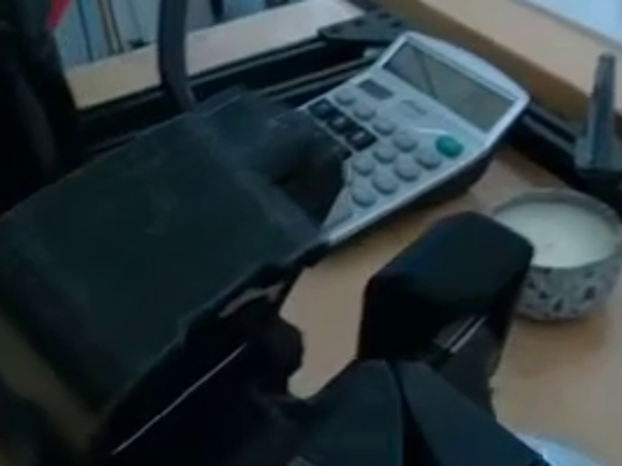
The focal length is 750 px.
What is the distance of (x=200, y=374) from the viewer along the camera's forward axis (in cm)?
13.9

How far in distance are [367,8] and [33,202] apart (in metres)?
0.627

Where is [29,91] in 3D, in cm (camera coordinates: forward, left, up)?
(16.1, 6.0, 3.0)

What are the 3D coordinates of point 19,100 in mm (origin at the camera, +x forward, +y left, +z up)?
(159, 61, 28)

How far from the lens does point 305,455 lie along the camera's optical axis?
74mm

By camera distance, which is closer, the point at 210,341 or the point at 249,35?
the point at 210,341

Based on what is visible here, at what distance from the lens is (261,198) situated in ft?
0.410

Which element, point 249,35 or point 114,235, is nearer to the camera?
point 114,235

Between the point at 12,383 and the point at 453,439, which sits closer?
the point at 453,439

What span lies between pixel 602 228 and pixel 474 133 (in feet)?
0.338

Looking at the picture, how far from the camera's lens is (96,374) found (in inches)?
4.21

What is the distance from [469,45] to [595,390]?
13.55 inches

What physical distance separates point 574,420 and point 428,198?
0.146 m

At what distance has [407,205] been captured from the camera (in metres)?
0.395

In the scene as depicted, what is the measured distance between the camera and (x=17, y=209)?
0.386ft

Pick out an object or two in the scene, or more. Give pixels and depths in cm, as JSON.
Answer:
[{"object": "small round pale tin", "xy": [555, 256], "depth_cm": 32.0}]

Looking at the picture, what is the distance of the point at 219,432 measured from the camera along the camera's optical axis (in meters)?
0.154

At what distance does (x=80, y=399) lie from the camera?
4.30 inches
